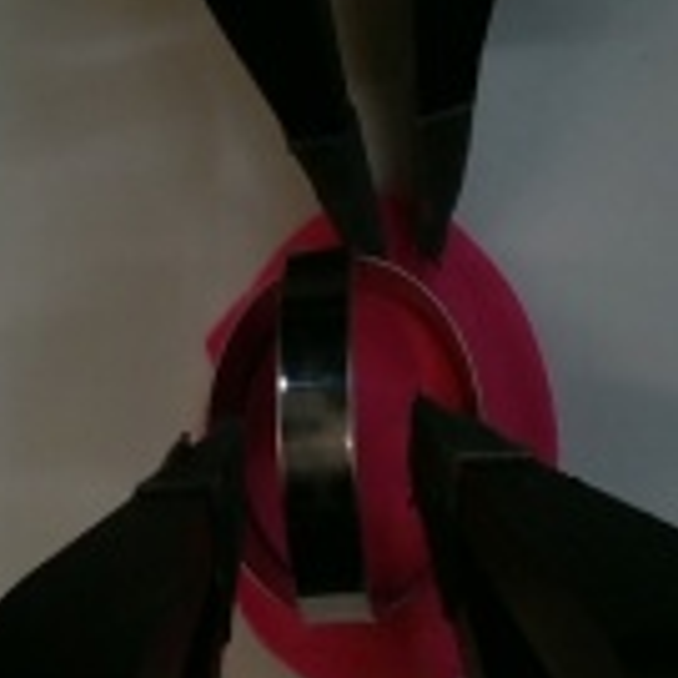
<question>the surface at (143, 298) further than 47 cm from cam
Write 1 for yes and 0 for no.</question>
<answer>0</answer>
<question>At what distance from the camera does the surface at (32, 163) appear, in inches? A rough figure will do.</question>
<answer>8 in</answer>
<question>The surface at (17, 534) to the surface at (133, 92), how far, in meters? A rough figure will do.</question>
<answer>0.09 m</answer>
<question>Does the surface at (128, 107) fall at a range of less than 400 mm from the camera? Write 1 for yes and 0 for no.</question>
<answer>1</answer>
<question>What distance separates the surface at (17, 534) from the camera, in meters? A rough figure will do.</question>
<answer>0.20 m</answer>
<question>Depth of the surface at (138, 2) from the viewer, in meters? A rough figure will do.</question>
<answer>0.21 m</answer>
